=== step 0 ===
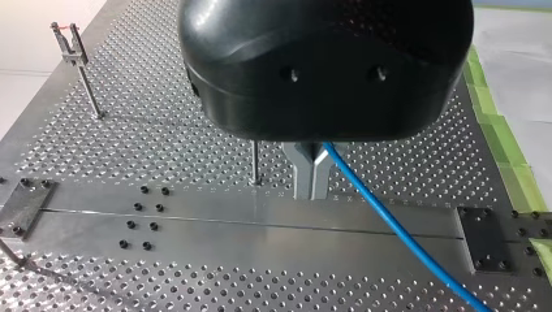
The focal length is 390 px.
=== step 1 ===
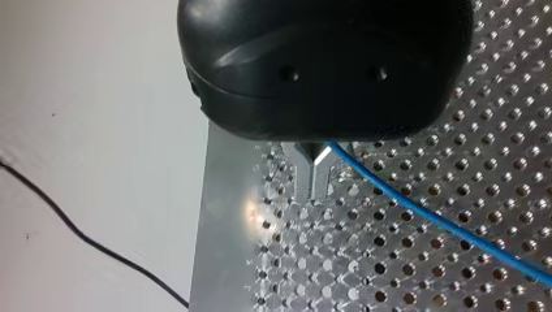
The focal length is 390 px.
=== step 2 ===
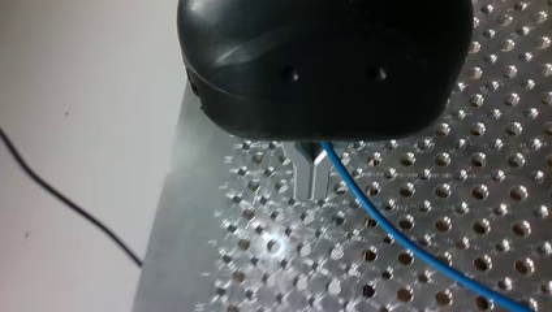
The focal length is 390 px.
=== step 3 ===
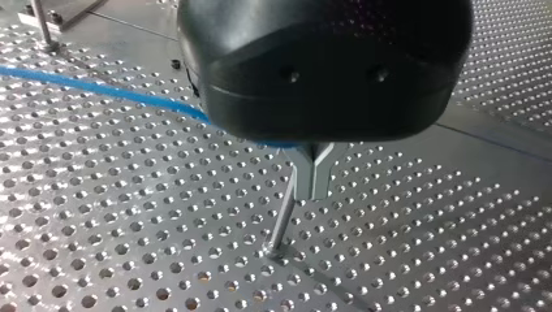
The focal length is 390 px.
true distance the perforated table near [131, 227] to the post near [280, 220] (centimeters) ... 11.1
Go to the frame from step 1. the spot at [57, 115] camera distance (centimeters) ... 43.3
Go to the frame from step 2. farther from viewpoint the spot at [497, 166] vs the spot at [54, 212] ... spot at [54, 212]
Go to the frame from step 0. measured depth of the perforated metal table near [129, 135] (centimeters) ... 65.2
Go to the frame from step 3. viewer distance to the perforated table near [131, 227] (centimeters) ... 28.7
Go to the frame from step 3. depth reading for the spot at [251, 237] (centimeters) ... 30.1
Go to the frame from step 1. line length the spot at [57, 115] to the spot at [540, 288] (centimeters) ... 47.2
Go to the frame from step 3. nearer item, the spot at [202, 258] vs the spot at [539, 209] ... spot at [202, 258]
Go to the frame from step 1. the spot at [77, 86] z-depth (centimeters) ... 43.7
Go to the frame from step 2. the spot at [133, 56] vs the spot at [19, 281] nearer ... spot at [19, 281]
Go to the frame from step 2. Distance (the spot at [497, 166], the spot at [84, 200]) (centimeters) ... 29.8
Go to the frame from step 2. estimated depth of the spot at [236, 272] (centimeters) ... 25.9
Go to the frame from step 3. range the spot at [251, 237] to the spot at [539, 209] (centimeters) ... 28.1
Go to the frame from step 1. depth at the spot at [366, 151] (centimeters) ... 32.5
